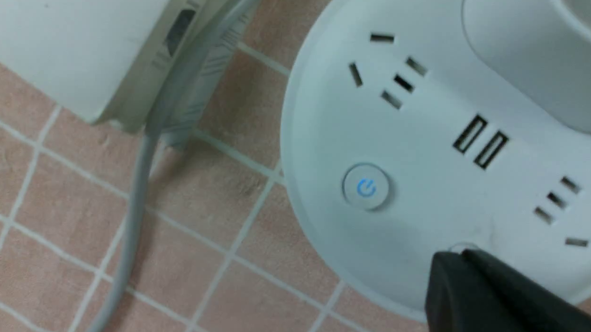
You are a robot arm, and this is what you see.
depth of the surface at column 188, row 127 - 18 cm.
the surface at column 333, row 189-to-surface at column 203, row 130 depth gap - 3 cm.
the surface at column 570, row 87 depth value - 11 cm.
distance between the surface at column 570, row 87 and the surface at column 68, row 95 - 15 cm.
